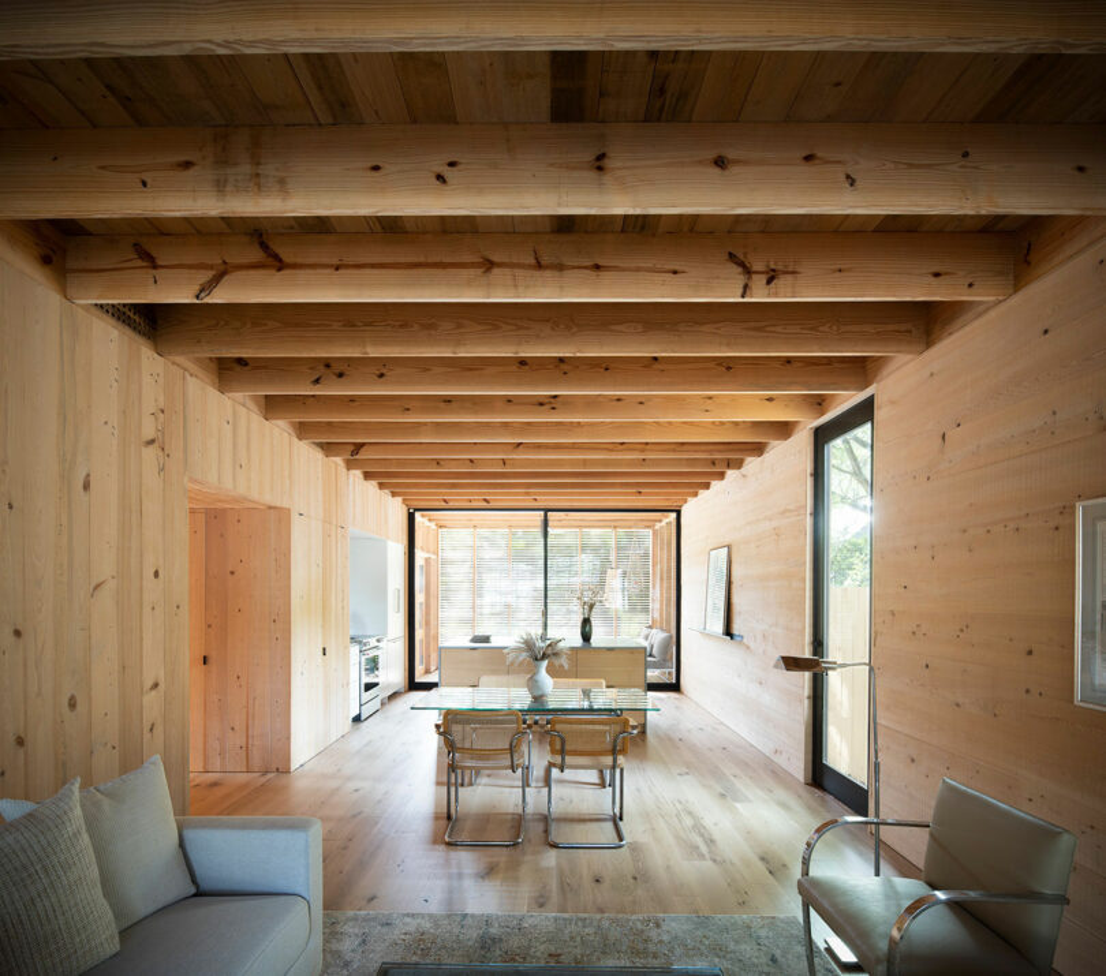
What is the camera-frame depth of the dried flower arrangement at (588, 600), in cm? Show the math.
Edge pixels: (589, 584), (589, 617)
Physical span across the view ≈ 32.9 cm
Span in pixels = 617 − 584 = 33 px
Focal length ≈ 750 px
Distance from the camera = focal length × physical span / span in pixels = 750 × 32.9 / 33 = 747.7 cm
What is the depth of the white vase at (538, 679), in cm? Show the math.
Edge pixels: (539, 659), (539, 699)
Physical span across the view ≈ 25.9 cm
Span in pixels = 699 − 659 = 40 px
Distance from the camera = focal length × physical span / span in pixels = 750 × 25.9 / 40 = 485.6 cm
